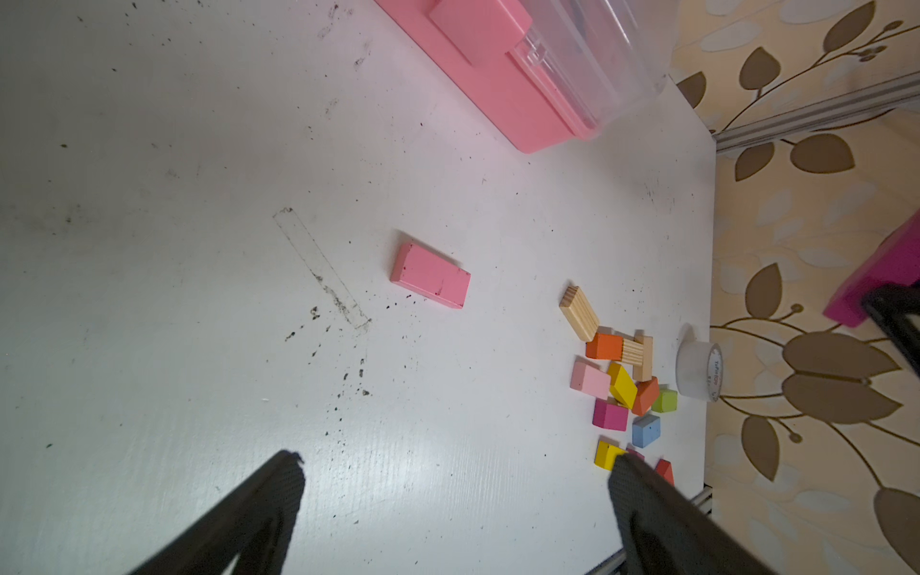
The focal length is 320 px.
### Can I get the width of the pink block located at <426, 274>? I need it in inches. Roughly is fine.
1 inch.

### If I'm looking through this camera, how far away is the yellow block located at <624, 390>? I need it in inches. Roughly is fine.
16 inches.

